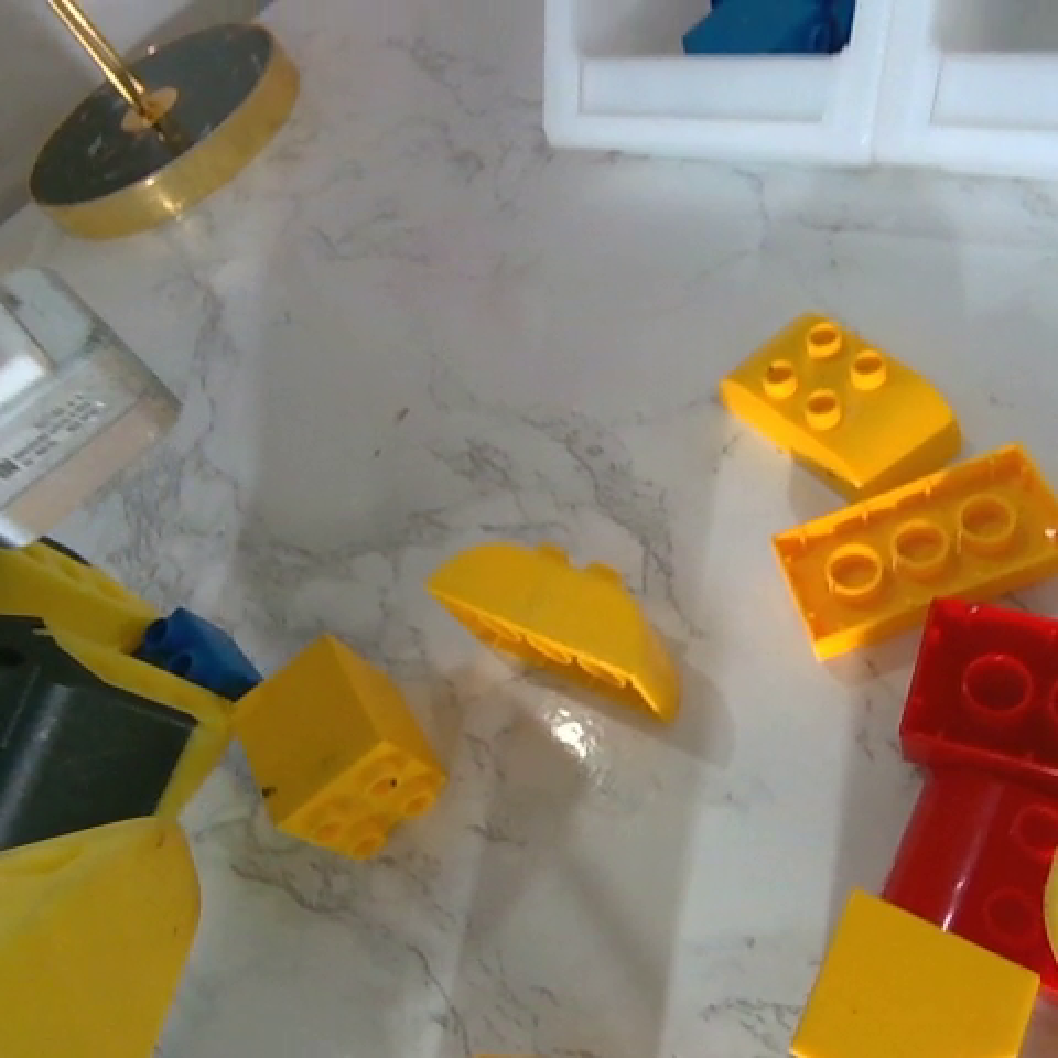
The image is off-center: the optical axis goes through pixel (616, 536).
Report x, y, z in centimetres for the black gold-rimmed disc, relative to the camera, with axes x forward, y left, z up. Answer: (43.1, 25.1, 18.1)
